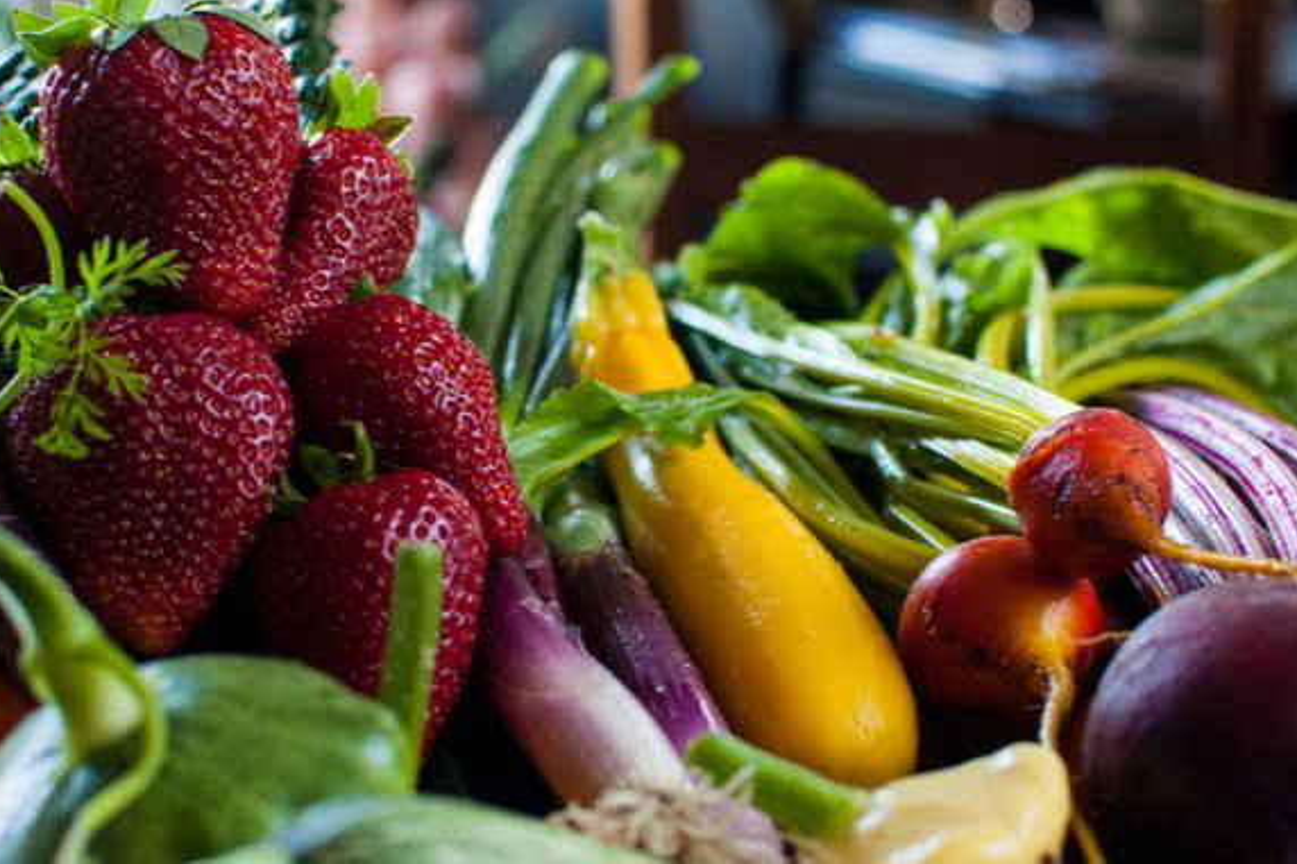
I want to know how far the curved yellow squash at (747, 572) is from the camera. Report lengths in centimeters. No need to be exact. Around 41 cm
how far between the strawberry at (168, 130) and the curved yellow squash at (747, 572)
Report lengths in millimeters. Around 126 mm
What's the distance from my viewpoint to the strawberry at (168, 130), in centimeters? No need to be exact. Around 36 cm
